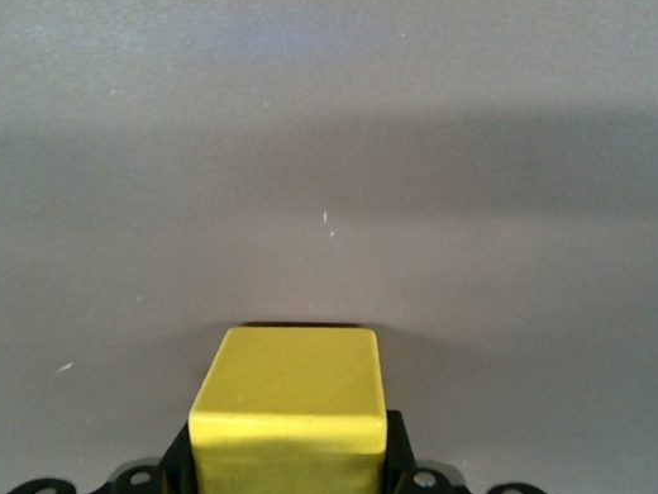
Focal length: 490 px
**What depth would a depth sensor at the camera report for the surface at (18, 370)?**
181 mm

**When you look at this picture and think about how far things are from the camera, which would you say is nearer, the surface at (205, 234) or the surface at (510, 50)?**
The surface at (510, 50)

**What distance separates the surface at (509, 376) from the camera?**
173 mm

**nearer the camera? the surface at (141, 343) or the surface at (403, 32)**
The surface at (403, 32)

**Find the distance between the surface at (12, 361) and the camera.**
180 mm

**How far is the surface at (141, 343) away from the surface at (403, 32)?**
135 mm

